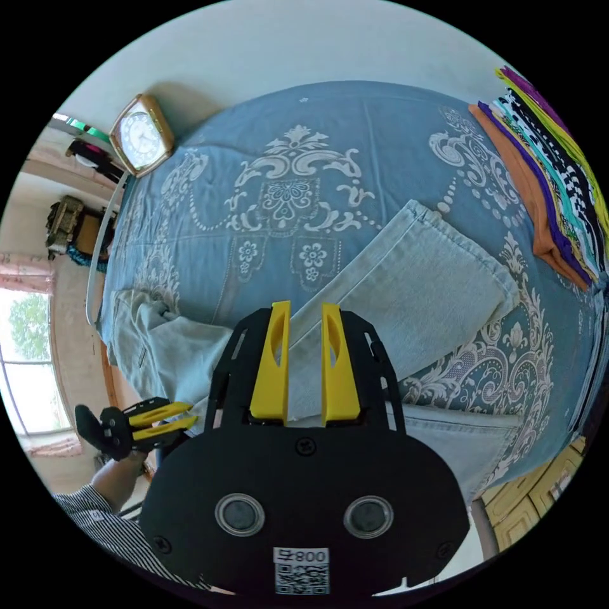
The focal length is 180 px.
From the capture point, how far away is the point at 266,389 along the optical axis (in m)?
0.067

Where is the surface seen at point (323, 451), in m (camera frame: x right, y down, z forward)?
(0.004, 0.042, 0.043)

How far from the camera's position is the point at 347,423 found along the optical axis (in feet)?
0.195

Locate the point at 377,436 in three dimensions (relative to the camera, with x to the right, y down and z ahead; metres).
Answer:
(0.022, 0.041, 0.047)

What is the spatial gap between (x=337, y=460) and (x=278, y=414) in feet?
0.089

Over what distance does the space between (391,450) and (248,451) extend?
1.75 inches

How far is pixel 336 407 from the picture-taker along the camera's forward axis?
2.42 inches

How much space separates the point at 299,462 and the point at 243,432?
20 mm

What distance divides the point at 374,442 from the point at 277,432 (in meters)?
0.031

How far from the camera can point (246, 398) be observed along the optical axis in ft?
0.206

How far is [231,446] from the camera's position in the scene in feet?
0.140

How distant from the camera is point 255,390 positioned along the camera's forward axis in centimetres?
6.6

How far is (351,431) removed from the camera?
49 millimetres

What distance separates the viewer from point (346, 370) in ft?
0.247

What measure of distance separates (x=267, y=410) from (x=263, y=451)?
18mm

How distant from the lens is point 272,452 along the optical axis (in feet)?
0.140

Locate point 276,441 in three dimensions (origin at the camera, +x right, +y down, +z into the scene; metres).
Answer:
(-0.010, 0.040, 0.046)

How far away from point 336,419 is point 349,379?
0.059 feet
